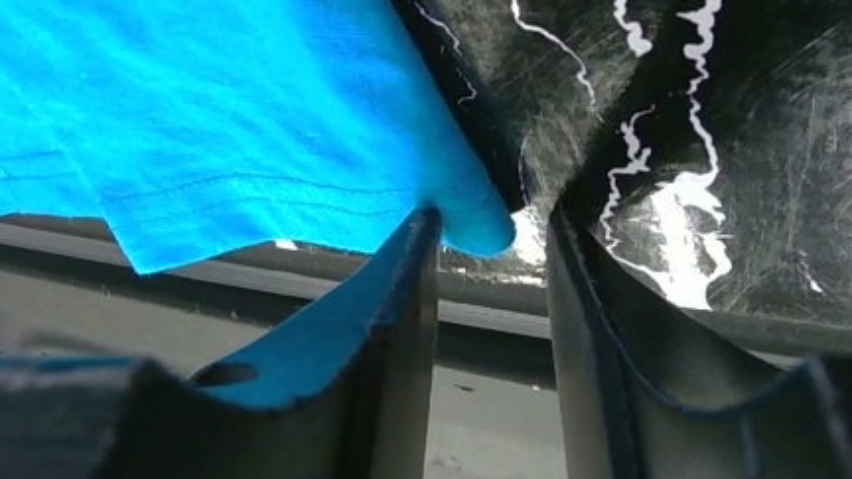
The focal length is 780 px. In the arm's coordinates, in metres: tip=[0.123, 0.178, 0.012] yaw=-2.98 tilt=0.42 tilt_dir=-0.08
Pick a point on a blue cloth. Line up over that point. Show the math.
Blue cloth: pixel (131, 22)
Going straight down, the gripper lands at: (491, 229)
Error right in the image: about -0.074 m
Error up in the image: about 0.030 m
Image right, in the arm's axes = (cos(yaw), sin(yaw)) = (cos(-2.98), sin(-2.98)) = (-0.987, -0.161)
Image up, in the arm's axes = (-sin(yaw), cos(yaw)) = (0.161, -0.987)
Move = error right * image right + error up * image up = -0.074 * (-0.987, -0.161) + 0.030 * (0.161, -0.987) = (0.078, -0.018) m
New position = tip + move = (0.123, 0.178) + (0.078, -0.018) = (0.201, 0.160) m
Length of the move = sqrt(0.078^2 + (-0.018)^2) = 0.080 m
Lined up before the move (within 0.02 m)? 0.080 >= 0.02, so no
